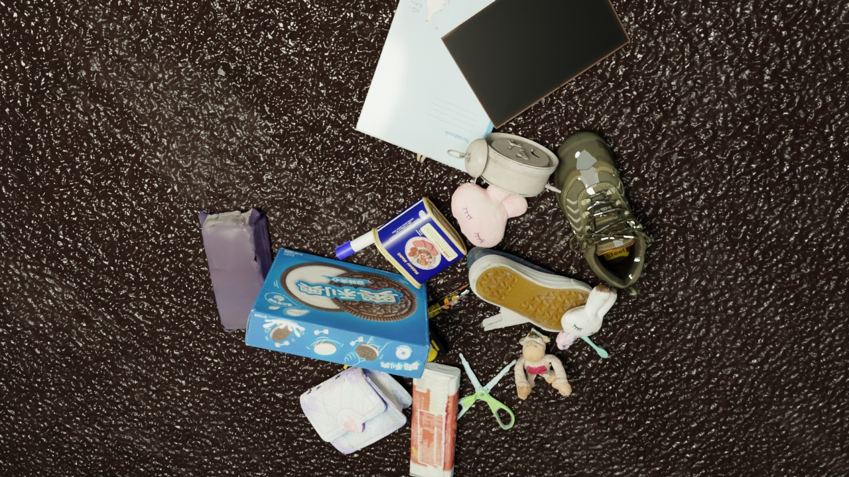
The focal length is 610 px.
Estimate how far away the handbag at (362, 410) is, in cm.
100.1
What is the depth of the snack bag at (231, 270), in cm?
94.1
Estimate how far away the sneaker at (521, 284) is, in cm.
91.2
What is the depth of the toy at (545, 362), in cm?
96.1
